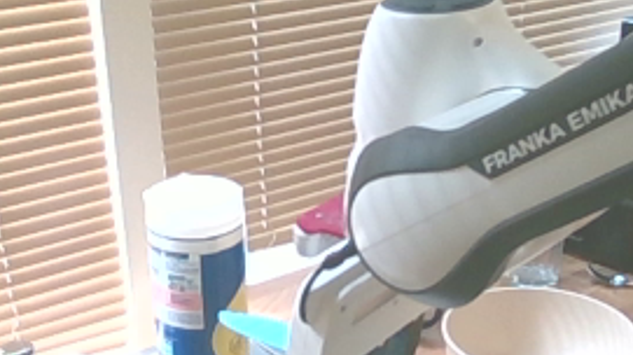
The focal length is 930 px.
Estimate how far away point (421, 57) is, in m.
0.555
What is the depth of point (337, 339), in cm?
64.3
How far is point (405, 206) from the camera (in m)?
0.488
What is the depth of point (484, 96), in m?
0.557
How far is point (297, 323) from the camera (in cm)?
64.7
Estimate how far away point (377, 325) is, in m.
0.676
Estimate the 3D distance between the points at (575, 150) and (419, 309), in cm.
30.4
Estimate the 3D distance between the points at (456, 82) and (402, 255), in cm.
12.9
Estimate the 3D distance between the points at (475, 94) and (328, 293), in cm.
16.2
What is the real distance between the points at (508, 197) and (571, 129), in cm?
4.7
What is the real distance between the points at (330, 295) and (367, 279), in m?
0.032
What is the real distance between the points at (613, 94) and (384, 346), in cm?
34.6
